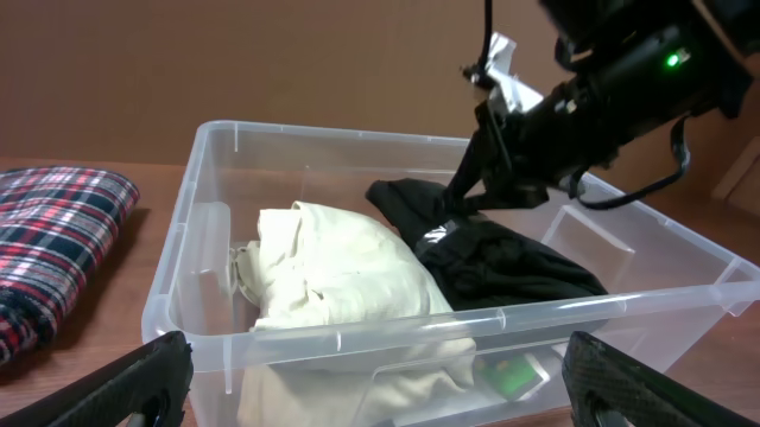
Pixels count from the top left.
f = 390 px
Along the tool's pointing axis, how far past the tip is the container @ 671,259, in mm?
The gripper's remaining advance to be level with the container @ 671,259 is 205 millimeters.
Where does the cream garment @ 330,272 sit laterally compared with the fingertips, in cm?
Lining my fingers up with the cream garment @ 330,272 takes a sideways move of 3.8 centimeters left.
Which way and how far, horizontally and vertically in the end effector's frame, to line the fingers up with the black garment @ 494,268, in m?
To line the gripper up with the black garment @ 494,268 in its own frame, it should move 0.087 meters right and 0.096 meters down.
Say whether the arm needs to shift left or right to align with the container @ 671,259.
The side of the gripper that the container @ 671,259 is on is the right.
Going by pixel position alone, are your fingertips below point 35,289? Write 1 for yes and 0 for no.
1.
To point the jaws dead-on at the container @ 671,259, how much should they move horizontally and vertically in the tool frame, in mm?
To center the container @ 671,259 on the tool axis, the gripper moves 247 millimeters right and 105 millimeters down.
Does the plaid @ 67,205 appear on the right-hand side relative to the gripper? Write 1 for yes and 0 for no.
0
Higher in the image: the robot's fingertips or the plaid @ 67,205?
In the image, the plaid @ 67,205 appears higher than the robot's fingertips.
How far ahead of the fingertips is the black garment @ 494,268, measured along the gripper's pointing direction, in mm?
The forward offset of the black garment @ 494,268 from the gripper's fingertips along the approach axis is 177 millimeters.
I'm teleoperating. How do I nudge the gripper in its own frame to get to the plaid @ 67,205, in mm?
The TCP reaches the plaid @ 67,205 after a tool-frame translation of 282 millimeters left, 72 millimeters down and 239 millimeters forward.
